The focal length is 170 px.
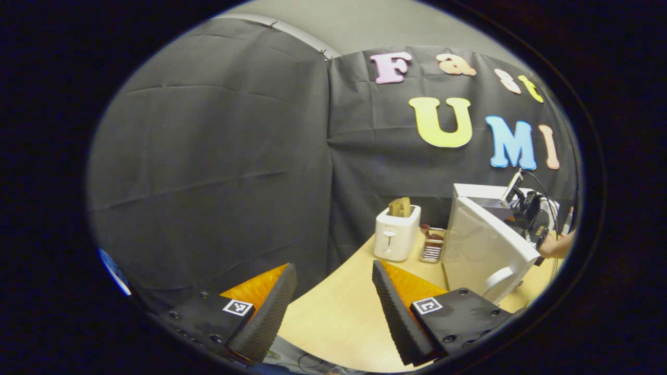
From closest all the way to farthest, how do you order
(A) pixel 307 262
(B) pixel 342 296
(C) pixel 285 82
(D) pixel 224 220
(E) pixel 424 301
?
1. (E) pixel 424 301
2. (B) pixel 342 296
3. (D) pixel 224 220
4. (C) pixel 285 82
5. (A) pixel 307 262

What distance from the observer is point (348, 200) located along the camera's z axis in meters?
0.98

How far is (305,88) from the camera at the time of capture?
0.76 metres

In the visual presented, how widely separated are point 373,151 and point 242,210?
0.73 metres

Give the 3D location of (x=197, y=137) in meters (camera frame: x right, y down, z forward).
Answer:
(-0.447, -0.201, 0.382)

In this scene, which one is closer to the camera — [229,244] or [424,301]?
[424,301]

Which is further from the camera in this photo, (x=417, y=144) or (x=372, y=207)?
(x=372, y=207)

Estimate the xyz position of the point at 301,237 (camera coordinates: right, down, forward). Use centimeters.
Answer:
(-15.6, 25.9, 78.7)

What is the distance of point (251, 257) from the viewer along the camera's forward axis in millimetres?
559

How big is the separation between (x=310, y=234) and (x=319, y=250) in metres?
0.15

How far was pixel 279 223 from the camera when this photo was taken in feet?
2.23

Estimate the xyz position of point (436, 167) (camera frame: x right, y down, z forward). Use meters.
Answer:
(0.531, -0.136, 0.735)

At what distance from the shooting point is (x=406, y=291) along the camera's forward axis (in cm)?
8.0

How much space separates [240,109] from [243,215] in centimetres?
46.5

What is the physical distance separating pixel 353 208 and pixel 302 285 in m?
0.59

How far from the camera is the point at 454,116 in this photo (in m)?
0.64

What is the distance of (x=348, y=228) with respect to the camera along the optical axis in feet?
3.40

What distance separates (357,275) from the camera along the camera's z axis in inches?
18.01

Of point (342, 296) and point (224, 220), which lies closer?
point (342, 296)

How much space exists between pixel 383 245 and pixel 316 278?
593 mm

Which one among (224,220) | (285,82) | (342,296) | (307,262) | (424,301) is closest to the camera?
(424,301)

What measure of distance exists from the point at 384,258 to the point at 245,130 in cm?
73.9

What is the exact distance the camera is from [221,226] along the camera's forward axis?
471mm
